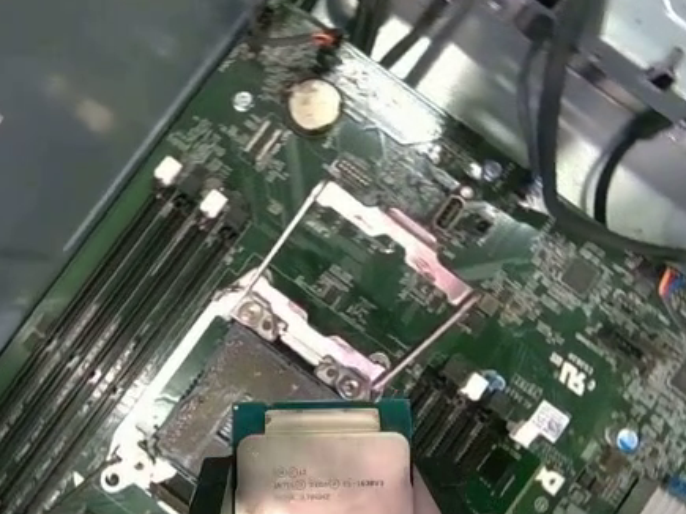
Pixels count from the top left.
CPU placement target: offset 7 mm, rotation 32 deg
Question: Which one's further back, pixel (614, 174) or pixel (568, 14)? Answer in a sentence.
Answer: Pixel (614, 174) is more distant.

Question: distance camera pixel (604, 353)
Give it in centimeters. Tell me briefly.
Answer: Maybe 25 centimetres.

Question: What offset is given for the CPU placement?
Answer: The offset given is 7 mm.

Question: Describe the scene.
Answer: A green circuit board sits inside a metal case, with black memory slots on both sides of an open processor socket. A gripper at the bottom edge holds a processor with a metal lid near the socket. A round coin battery and several dark cables are visible toward the top.

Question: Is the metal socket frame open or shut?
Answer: Open

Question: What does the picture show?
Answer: A gripper holds a computer processor over a motherboard near its open socket.

